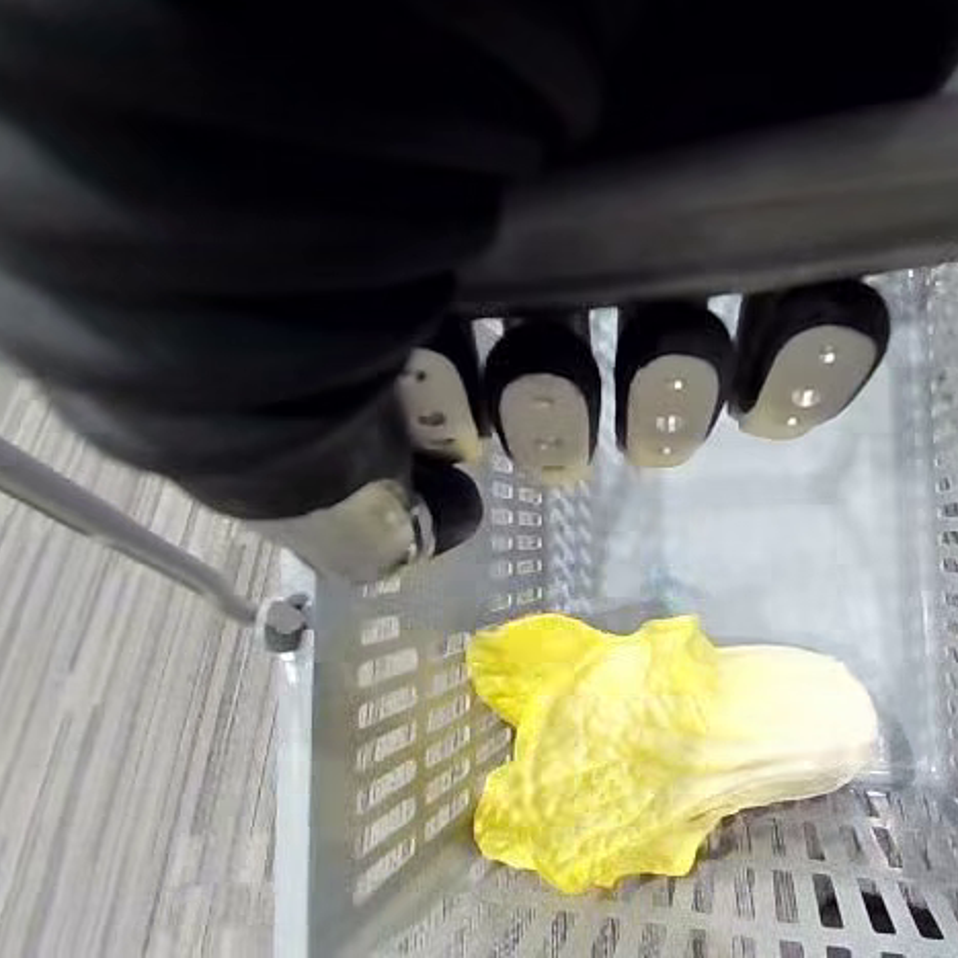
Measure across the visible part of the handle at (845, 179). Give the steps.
True size ≈ 1.5 cm
Edge pixels: (839, 122), (857, 271)
Apparent size = √((857 - 839)² + (271 - 122)²) = 150 px
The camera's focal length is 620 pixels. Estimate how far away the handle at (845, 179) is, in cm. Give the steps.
Depth = focal length × true size / apparent size = 620 × 1.5 / 150 = 6.2 cm
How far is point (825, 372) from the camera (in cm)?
8.9
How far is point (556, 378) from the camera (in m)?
0.086
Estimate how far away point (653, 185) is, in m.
0.062
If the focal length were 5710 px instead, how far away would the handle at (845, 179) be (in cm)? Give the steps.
Depth = focal length × true size / apparent size = 5710 × 1.5 / 150 = 57.1 cm
